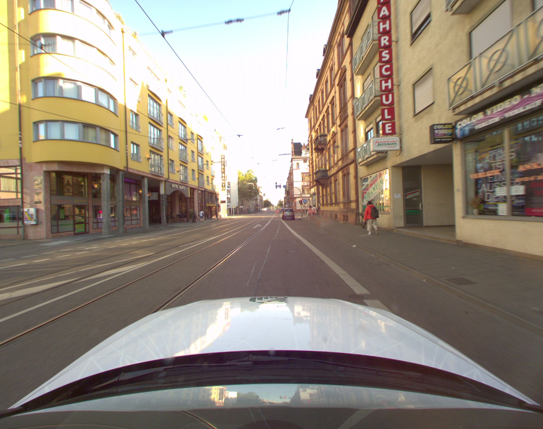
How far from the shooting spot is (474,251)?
655 cm

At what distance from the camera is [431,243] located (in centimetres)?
816

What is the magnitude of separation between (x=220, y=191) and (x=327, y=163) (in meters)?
28.9

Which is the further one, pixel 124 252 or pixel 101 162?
pixel 101 162

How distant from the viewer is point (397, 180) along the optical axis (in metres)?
11.8

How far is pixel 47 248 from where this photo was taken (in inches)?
541

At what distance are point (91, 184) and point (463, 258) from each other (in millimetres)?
23673

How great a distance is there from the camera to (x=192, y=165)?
1338 inches

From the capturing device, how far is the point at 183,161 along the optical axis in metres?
30.2

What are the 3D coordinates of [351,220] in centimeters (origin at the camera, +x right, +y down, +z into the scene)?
(595, 45, 1774)

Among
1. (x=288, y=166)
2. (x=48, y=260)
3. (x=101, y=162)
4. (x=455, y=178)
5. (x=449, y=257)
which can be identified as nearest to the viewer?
(x=449, y=257)

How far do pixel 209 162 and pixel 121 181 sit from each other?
25282 millimetres

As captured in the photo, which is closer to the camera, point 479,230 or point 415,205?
point 479,230

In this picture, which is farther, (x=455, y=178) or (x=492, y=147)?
(x=455, y=178)

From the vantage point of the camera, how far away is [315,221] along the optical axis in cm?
2364

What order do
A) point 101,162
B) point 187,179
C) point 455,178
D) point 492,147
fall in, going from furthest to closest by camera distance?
point 187,179, point 101,162, point 455,178, point 492,147

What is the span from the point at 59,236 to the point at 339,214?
21.4 meters

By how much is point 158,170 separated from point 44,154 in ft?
31.3

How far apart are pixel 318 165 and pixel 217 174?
23864 millimetres

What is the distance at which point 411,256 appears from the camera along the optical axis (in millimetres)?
6825

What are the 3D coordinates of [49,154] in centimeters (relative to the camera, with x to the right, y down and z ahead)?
(-1407, -375, 1441)

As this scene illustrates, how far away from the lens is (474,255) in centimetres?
621

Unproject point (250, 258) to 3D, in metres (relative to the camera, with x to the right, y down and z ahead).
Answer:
(-0.74, 1.47, 8.01)
